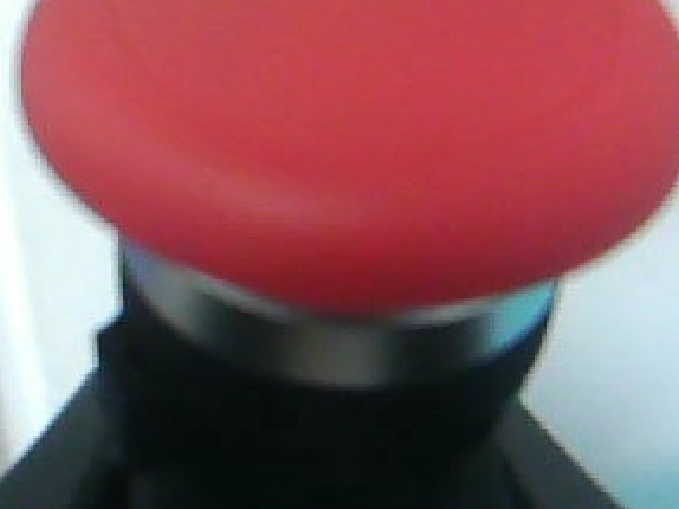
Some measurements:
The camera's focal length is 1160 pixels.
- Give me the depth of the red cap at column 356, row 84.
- The camera sees the red cap at column 356, row 84 at a depth of 7.2 cm.
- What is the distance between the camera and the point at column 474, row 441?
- From where the picture was taken, the point at column 474, row 441 is about 9.2 cm away.
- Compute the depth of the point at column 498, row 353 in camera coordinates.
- The camera is separated from the point at column 498, row 353 by 8.5 cm.
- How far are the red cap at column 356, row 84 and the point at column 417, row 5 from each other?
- From the red cap at column 356, row 84 to the point at column 417, row 5 it is 0.9 cm.
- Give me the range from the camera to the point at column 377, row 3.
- The point at column 377, row 3 has a depth from the camera of 7.7 cm.
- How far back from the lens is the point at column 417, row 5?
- From the lens, the point at column 417, row 5 is about 7.7 cm away.
